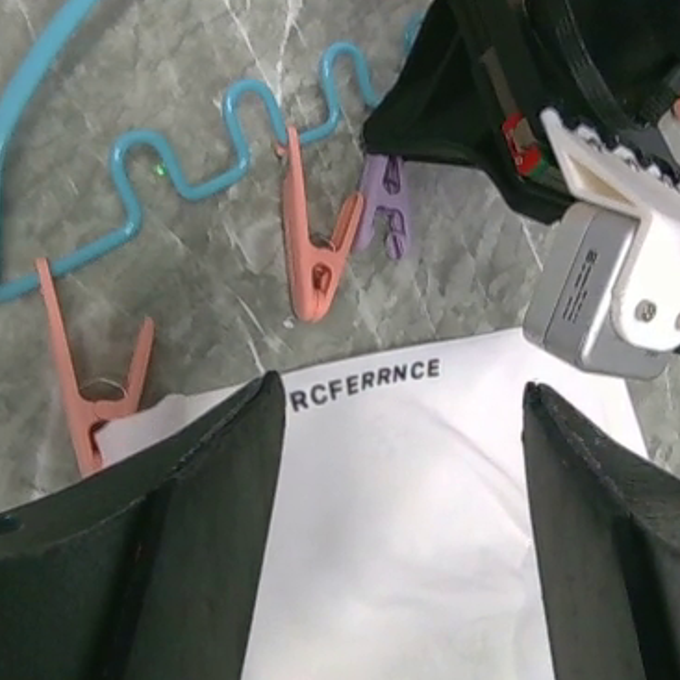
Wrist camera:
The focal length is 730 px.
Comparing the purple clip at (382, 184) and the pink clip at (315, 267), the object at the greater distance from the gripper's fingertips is the purple clip.
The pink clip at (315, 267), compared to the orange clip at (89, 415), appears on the right side in the image.
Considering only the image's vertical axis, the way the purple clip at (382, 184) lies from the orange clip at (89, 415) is up.
